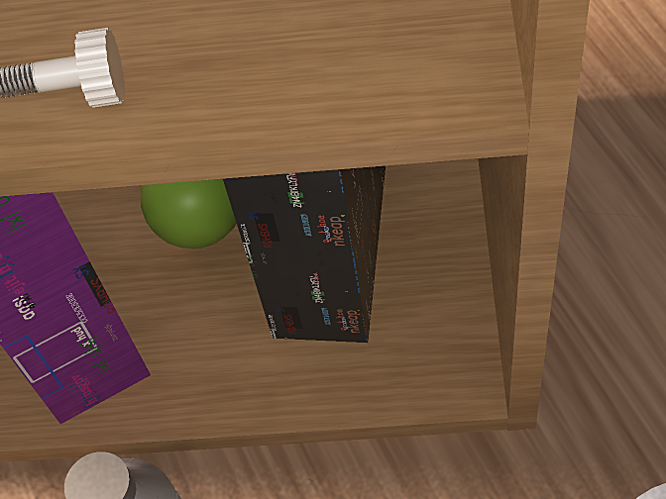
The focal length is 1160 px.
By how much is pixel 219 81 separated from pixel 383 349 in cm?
27.1

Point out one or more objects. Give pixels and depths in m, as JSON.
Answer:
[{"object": "bolt", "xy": [58, 74], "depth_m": 0.435}]

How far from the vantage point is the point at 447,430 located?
66.0 cm

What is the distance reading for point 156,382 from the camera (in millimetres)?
683

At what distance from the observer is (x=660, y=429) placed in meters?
0.653

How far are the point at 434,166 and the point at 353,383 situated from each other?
160mm

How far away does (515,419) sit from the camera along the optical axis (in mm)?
649

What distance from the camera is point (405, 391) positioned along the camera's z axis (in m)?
0.664

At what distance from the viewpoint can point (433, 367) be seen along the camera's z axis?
67.0 centimetres

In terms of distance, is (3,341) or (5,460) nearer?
(3,341)

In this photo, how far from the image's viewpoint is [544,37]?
0.381 meters

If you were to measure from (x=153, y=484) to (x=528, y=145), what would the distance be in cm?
25.0

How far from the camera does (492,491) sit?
64.4 centimetres

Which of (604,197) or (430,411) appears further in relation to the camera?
(604,197)

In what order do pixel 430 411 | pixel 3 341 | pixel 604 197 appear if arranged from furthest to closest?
pixel 604 197, pixel 430 411, pixel 3 341

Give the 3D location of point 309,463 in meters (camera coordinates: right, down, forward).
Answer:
(-0.013, 0.123, 0.663)

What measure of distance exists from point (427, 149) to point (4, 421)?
36.3 centimetres

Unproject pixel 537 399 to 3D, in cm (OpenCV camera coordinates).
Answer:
(11.1, 8.1, 62.7)
